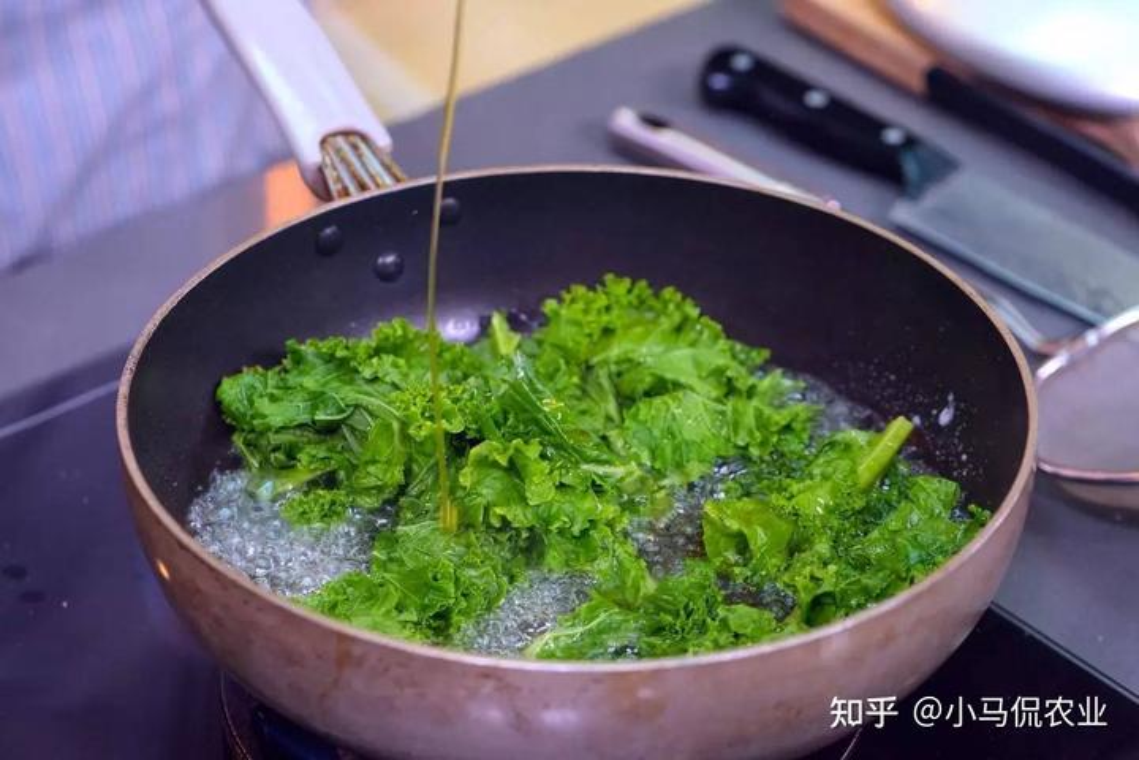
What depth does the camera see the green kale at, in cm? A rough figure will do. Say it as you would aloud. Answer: Sixty-six centimetres.
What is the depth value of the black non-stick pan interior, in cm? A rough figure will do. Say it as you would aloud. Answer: Seventy-eight centimetres.
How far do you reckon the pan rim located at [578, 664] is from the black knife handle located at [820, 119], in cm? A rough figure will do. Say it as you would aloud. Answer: Thirty-nine centimetres.
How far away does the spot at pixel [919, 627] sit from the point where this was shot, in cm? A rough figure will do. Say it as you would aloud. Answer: Fifty-eight centimetres.
